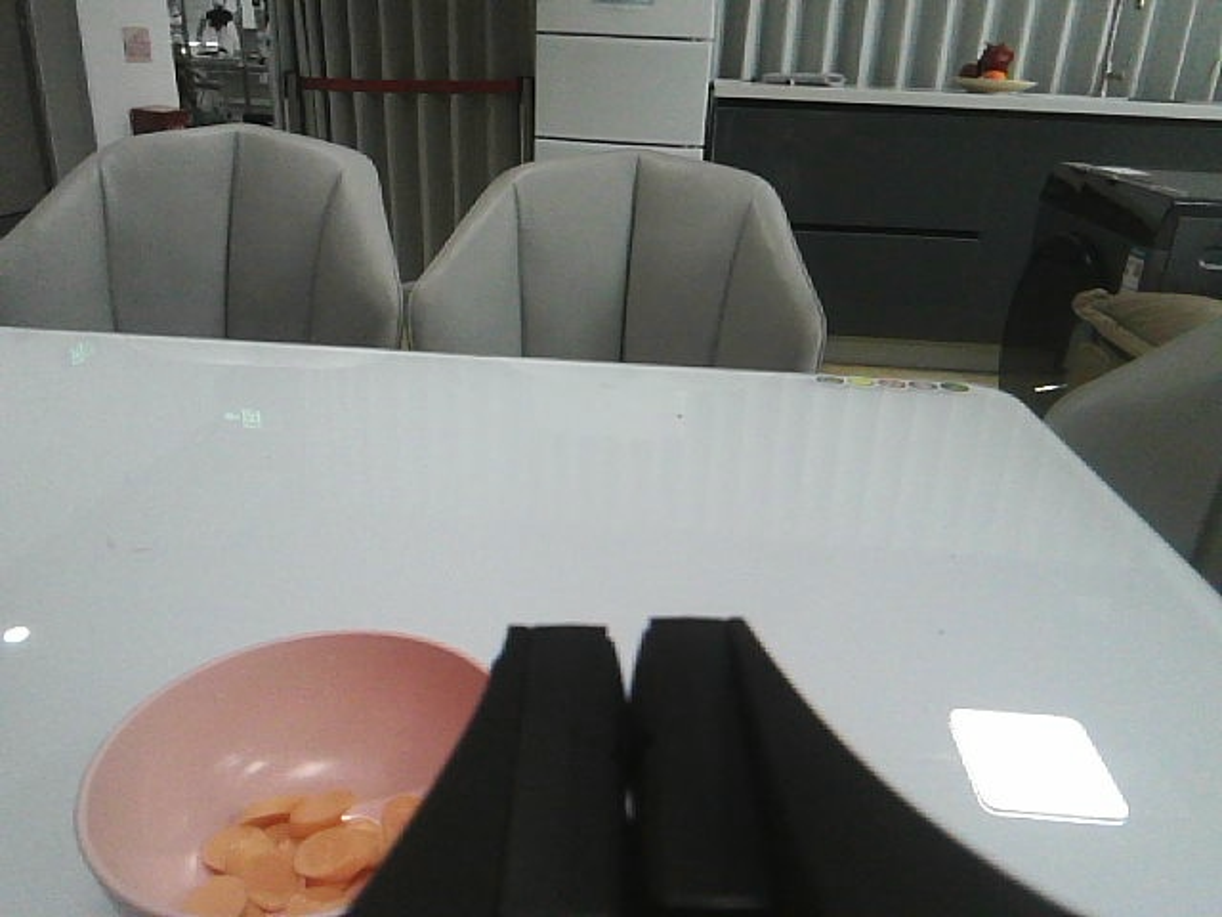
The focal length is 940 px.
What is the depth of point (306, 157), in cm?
119.4
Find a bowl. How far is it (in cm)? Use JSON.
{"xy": [363, 711], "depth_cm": 36.3}
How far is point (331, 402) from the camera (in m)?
0.768
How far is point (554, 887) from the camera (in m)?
0.073
